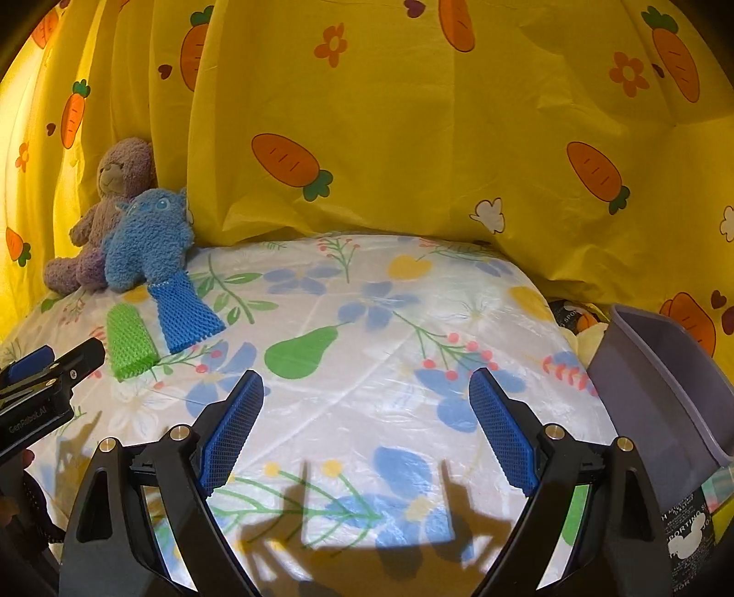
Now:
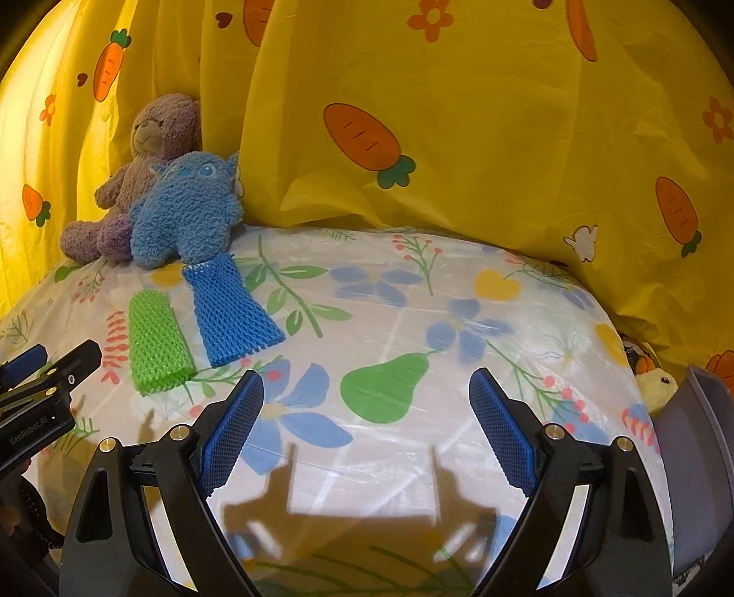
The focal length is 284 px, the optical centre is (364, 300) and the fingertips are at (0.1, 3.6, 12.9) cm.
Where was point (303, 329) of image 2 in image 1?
[240, 319]
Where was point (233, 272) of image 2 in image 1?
[188, 285]
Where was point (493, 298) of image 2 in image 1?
[405, 277]
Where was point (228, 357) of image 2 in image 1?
[182, 344]
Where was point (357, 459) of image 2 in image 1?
[272, 405]
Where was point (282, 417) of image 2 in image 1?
[220, 381]
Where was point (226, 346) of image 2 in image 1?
[181, 337]
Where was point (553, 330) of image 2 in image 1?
[460, 296]
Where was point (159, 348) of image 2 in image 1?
[131, 344]
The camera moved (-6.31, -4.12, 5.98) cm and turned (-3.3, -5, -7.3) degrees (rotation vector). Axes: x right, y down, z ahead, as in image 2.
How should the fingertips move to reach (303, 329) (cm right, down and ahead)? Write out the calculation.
Match in image 1: (240, 319)
Lens distortion: small
Without the rotation = (240, 319) rotated by (3.3, 5, 7.3) degrees = (268, 288)
Shift in y = 288 - 329 = -41 px
Pixels from centre = 288 - 300 = -12 px
Depth = (focal length · move down - pixels from centre · move ahead) / shift = (284 · (-4.12) - (-12) · 5.98) / (-41) = (-1170.08 - (-71.76)) / (-41) = -1098.32 / (-41) = 26.8 cm
Right of the camera = (x - centre x) · depth / focal length = (303 - 364) · 26.8 / 284 = -5.8 cm
Down from the camera = (y - centre y) · depth / focal length = (329 - 300) · 26.8 / 284 = 2.7 cm
Offset = (right, down, depth) - fingertips = (-5.8, 2.7, 26.8) - (0.1, 3.6, 12.9) = (-5.9, -0.9, 13.9) cm
Between the fingers? no
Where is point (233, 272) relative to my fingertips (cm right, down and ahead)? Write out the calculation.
Match in image 1: (188, 285)
Lens distortion: too large to triangulate
Depth by eye ≈ 32.7 cm
Right of the camera ≈ -16.4 cm
Down from the camera ≈ -3.5 cm
Offset = (right, down, depth) - fingertips = (-16.4, -3.5, 32.7) - (0.1, 3.6, 12.9) = (-16.5, -7.1, 19.8) cm
Between the fingers? no
